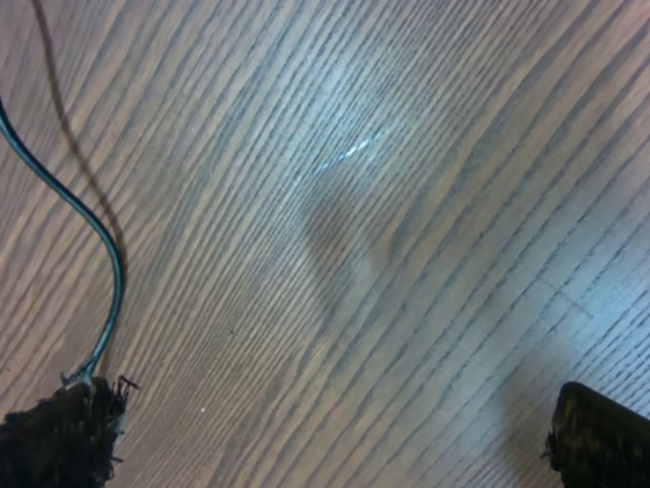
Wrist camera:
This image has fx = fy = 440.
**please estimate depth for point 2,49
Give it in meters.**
Somewhere near 0.221 meters.

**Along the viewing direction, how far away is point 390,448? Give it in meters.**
0.229 meters or so.

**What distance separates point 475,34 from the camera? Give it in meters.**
Looks like 0.177 meters.

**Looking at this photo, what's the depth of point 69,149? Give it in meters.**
0.226 meters from the camera.

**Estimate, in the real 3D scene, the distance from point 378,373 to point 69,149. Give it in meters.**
Roughly 0.193 meters in a straight line.

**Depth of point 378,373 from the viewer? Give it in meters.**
It's about 0.221 meters away.

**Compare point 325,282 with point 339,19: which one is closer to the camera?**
Point 339,19 is nearer.

